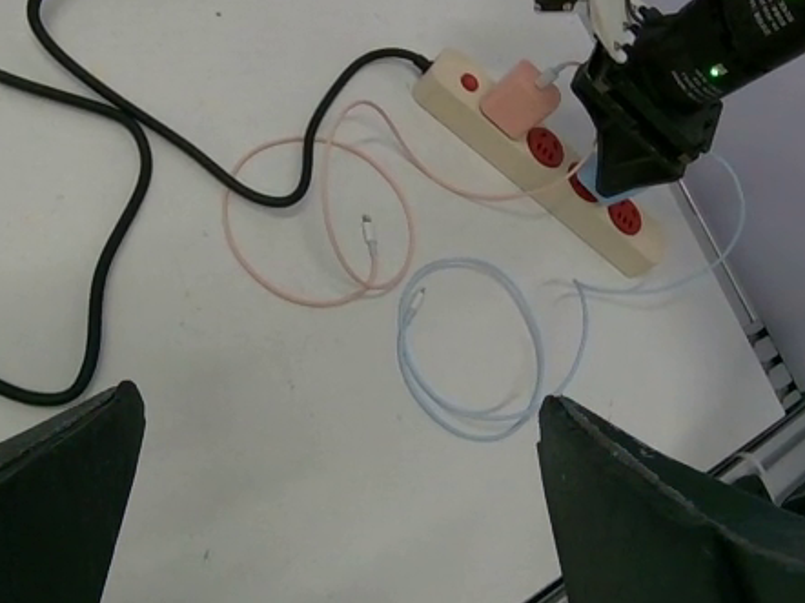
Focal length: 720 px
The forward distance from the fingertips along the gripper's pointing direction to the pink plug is 0.379 m.
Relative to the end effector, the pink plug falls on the right.
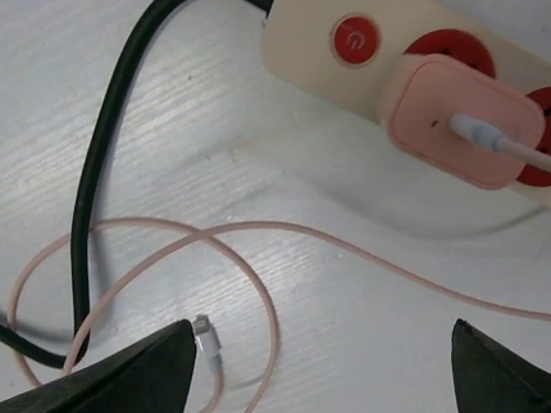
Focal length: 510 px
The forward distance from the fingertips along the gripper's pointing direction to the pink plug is 0.044 m.
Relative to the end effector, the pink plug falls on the right.
